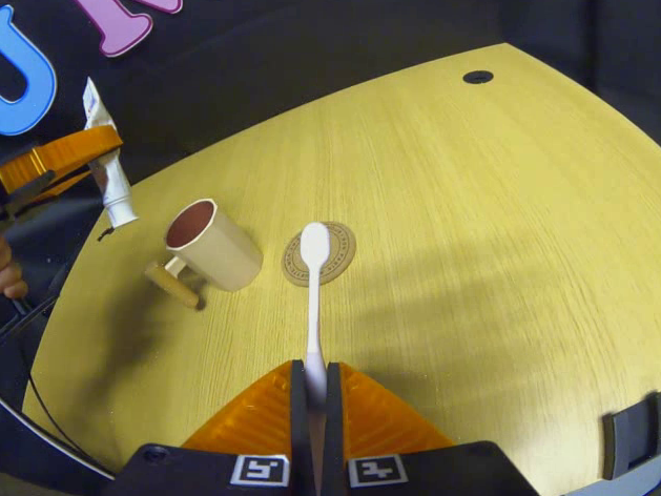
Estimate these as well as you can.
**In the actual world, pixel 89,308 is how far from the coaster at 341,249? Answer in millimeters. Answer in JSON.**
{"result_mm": 529}

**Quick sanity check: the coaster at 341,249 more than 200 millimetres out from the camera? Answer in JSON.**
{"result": true}

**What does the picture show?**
A gripper with orange fingers holds a white spoon-like utensil over a wooden table with a mug and a round coaster, while another gripper at the left holds a white tube.

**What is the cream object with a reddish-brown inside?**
It is a mug.

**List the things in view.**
There is a mug, a round coaster, a white spoon-like utensil, a white tube, two grippers with orange fingers, a wooden table and some colorful letters.

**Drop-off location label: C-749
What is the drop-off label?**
C-749

